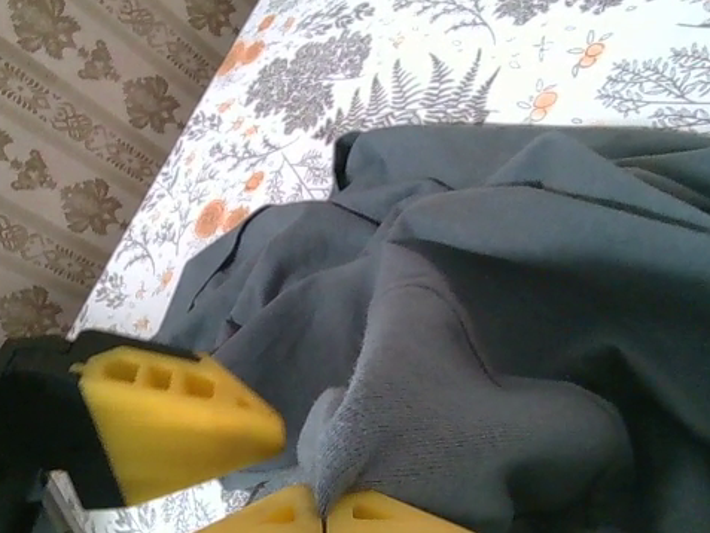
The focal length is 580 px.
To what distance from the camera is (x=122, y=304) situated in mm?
547

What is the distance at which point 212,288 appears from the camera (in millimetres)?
418

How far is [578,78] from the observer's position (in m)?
0.340

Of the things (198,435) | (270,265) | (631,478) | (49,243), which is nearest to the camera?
(198,435)

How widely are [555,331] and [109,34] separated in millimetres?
613

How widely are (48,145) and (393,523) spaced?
65.4 cm

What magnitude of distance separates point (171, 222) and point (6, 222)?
0.198 meters

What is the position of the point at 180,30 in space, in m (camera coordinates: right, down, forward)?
(-0.207, -0.279, 0.685)

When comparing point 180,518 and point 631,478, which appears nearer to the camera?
point 631,478

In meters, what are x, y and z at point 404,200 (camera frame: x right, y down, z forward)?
(0.028, -0.038, 0.341)

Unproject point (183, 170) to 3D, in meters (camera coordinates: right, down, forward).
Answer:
(-0.175, -0.098, 0.587)

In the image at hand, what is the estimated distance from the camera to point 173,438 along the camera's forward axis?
0.172 metres

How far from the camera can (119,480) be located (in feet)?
0.592

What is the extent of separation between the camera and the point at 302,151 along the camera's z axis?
0.474 m

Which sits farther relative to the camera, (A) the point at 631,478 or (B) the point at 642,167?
(B) the point at 642,167

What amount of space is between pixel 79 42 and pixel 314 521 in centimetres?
66.8

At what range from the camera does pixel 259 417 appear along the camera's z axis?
0.174m

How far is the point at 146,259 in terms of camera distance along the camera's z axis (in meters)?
0.556

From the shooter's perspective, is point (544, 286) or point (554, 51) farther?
point (554, 51)

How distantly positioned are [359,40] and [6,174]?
391 mm

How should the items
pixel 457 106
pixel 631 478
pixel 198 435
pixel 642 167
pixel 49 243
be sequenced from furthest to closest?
pixel 49 243 → pixel 457 106 → pixel 642 167 → pixel 631 478 → pixel 198 435

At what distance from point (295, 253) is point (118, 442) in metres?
0.195

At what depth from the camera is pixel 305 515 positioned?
3.06 inches
